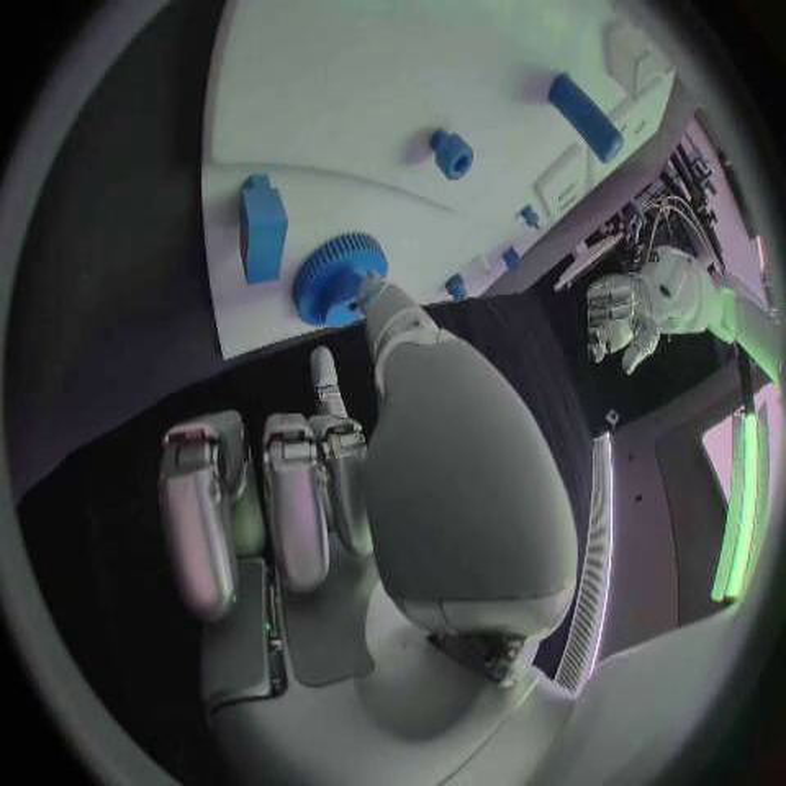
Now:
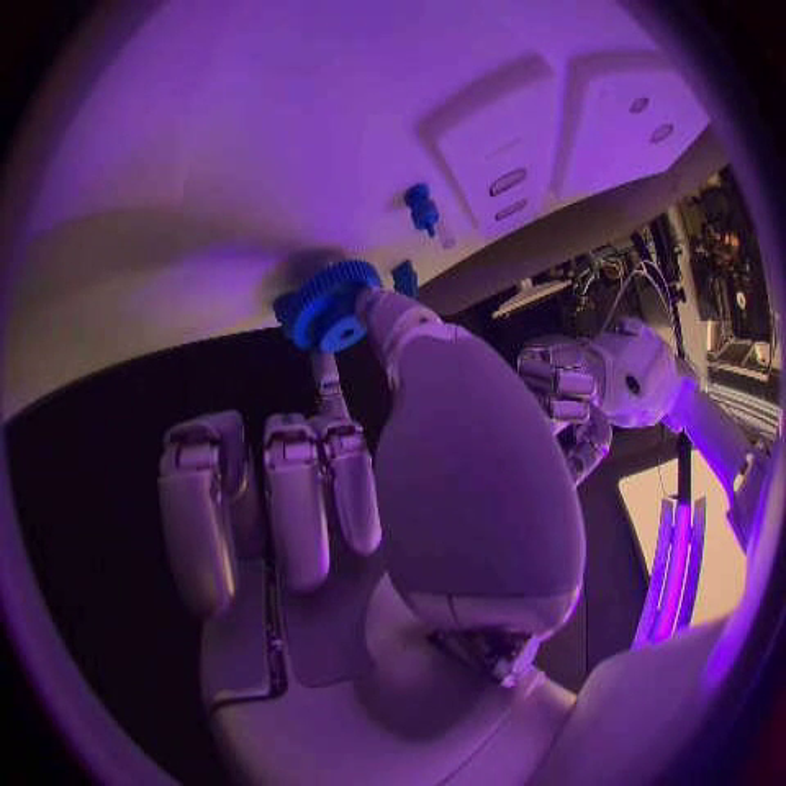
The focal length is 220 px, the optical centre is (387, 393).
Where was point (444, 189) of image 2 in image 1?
[537, 203]
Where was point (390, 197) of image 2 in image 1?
[516, 213]
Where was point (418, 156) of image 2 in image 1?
[531, 194]
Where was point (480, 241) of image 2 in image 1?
[550, 224]
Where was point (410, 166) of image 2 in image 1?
[527, 199]
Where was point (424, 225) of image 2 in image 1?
[533, 224]
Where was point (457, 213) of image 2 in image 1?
[540, 213]
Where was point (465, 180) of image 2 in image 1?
[547, 198]
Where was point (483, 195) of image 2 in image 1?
[554, 200]
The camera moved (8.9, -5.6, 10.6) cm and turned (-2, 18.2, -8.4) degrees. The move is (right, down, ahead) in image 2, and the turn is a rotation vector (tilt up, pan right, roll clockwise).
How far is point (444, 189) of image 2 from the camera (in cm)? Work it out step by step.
Same point in image 1: (537, 203)
Lens distortion: too large to triangulate
Depth ≈ 9.7 cm
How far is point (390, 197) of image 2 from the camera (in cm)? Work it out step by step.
Same point in image 1: (516, 213)
Lens distortion: too large to triangulate
Depth ≈ 9.2 cm
